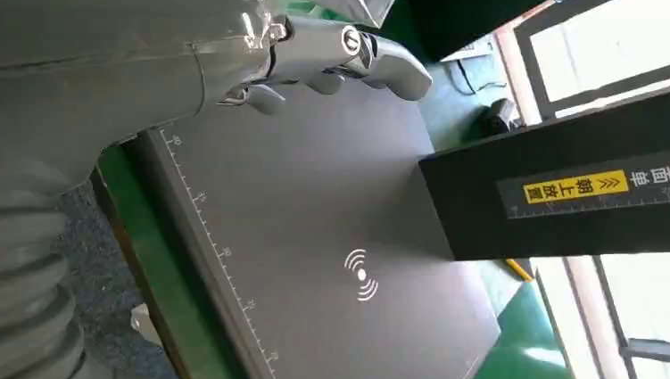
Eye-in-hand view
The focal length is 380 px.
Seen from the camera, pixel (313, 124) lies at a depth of 37.5 cm.
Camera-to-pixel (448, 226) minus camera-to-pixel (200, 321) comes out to 17.9 cm.
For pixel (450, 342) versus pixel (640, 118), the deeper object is pixel (450, 342).
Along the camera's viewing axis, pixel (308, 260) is 33.2 cm out.
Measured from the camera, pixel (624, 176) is 32.6 cm away.
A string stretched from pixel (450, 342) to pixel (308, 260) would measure 21.9 cm.
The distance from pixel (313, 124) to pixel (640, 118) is 27.8 cm.
